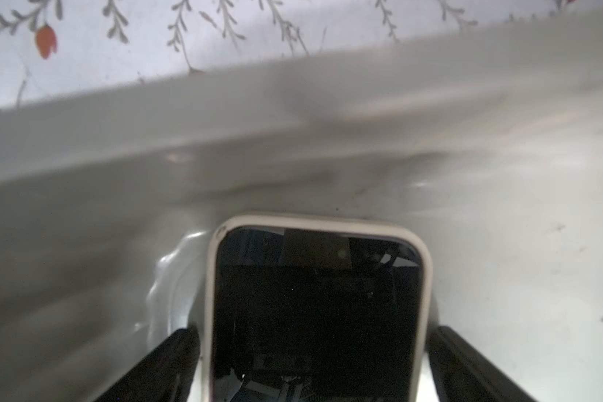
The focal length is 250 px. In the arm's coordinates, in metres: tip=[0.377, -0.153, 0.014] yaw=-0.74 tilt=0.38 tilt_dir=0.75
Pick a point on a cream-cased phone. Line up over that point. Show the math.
Cream-cased phone: pixel (316, 323)
Spot straight below the gripper: (309, 339)
Offset right in the image ≈ 0.003 m
Offset up in the image ≈ 0.009 m
Image right, in the arm's axes = (cos(yaw), sin(yaw)) = (cos(-0.74), sin(-0.74)) = (0.738, -0.674)
Image up, in the arm's axes = (-sin(yaw), cos(yaw)) = (0.674, 0.738)
Move = offset right · image right + offset up · image up = 0.003 · (0.738, -0.674) + 0.009 · (0.674, 0.738) = (0.008, 0.005) m
Goal = tip + move = (0.377, -0.153) + (0.008, 0.005) = (0.385, -0.148) m
Distance to move = √(0.008² + 0.005²) = 0.009 m
Lined up before moving (within 0.02 m)? 0.009 < 0.02, so yes
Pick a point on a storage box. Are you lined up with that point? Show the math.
Storage box: pixel (224, 133)
Spot straight below the gripper: (309, 339)
Offset right in the image ≈ -0.031 m
Offset up in the image ≈ 0.074 m
Image right, in the arm's axes = (cos(yaw), sin(yaw)) = (cos(-0.74), sin(-0.74)) = (0.738, -0.674)
Image up, in the arm's axes = (-sin(yaw), cos(yaw)) = (0.674, 0.738)
Move = offset right · image right + offset up · image up = -0.031 · (0.738, -0.674) + 0.074 · (0.674, 0.738) = (0.027, 0.076) m
Goal = tip + move = (0.377, -0.153) + (0.027, 0.076) = (0.404, -0.077) m
Distance to move = √(0.027² + 0.076²) = 0.081 m
Lined up (within 0.02 m)? 0.081 ≥ 0.02, so no
